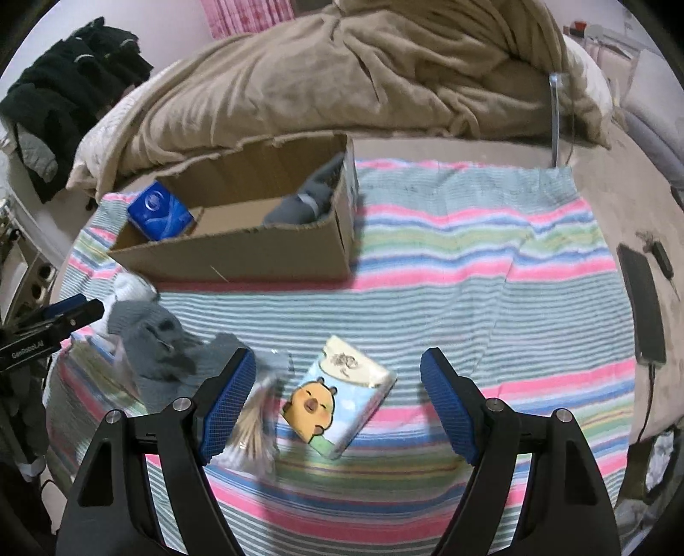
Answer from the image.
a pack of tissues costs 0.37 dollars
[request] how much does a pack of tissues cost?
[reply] a pack of tissues costs 0.37 dollars.
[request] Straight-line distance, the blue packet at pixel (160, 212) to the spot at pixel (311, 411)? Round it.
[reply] About 26cm.
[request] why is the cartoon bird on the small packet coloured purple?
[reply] the cartoon bird isn't purple, it's orange-yellow.
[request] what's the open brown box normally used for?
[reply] storing or shipping things
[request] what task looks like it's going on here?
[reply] it looks like small items are being picked up from the striped cloth and packed into a container.
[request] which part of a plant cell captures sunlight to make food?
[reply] the chloroplast
